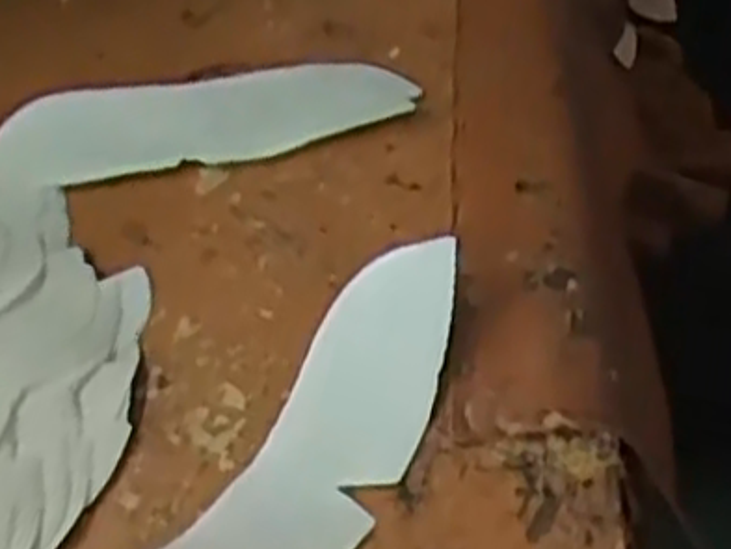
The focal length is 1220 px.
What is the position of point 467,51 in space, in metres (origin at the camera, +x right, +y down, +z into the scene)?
(0.050, -0.110, 0.604)

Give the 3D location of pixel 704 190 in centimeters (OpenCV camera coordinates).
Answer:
(35.1, -8.7, 125.2)

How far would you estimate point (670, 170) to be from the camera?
3.993ft

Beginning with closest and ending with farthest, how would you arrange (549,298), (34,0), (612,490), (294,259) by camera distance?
(612,490)
(549,298)
(294,259)
(34,0)

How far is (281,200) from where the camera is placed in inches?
21.77

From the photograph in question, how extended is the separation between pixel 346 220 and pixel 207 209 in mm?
66

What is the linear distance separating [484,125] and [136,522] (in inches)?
9.07

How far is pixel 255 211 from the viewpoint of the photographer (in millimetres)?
552

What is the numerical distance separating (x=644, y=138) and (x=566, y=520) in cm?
85.0

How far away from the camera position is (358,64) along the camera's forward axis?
0.61 metres

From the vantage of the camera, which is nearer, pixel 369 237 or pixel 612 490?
pixel 612 490

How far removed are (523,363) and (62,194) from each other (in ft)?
0.80

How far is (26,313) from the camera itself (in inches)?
20.36

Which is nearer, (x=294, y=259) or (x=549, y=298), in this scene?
(x=549, y=298)

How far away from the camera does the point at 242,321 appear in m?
0.51

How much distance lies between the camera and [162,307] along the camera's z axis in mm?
523

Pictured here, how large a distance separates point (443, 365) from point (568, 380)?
0.158 ft

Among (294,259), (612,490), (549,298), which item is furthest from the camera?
(294,259)

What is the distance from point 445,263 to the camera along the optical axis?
470mm

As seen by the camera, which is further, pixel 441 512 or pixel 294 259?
pixel 294 259

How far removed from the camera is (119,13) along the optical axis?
67.9 centimetres

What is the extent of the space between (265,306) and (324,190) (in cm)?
7.0

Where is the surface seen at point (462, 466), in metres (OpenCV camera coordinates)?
(0.035, 0.069, 0.438)
